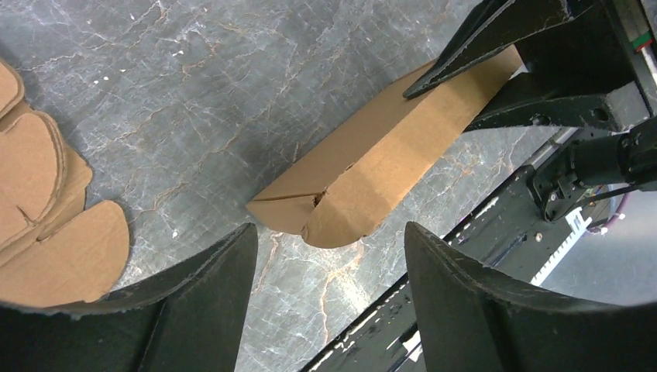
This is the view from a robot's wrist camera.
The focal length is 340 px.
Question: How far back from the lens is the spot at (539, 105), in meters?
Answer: 0.183 m

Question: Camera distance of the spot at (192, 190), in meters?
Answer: 0.275 m

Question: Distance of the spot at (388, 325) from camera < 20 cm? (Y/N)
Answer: N

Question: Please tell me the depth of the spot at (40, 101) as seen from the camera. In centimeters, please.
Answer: 24.1 cm

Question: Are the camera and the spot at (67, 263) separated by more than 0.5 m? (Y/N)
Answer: N

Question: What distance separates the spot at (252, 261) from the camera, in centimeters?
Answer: 13.8 cm

